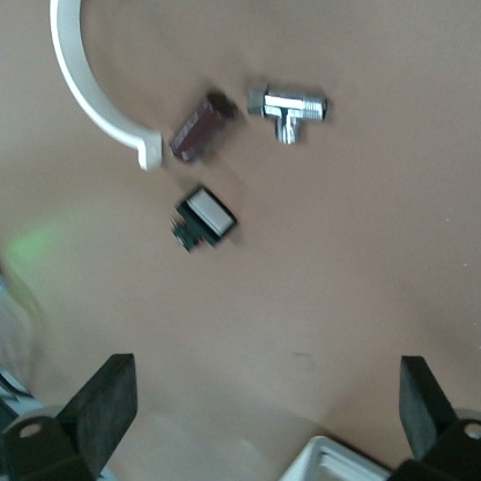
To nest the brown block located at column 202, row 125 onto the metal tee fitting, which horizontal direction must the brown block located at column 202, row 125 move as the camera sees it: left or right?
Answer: right
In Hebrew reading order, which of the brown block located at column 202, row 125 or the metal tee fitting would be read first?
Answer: the metal tee fitting
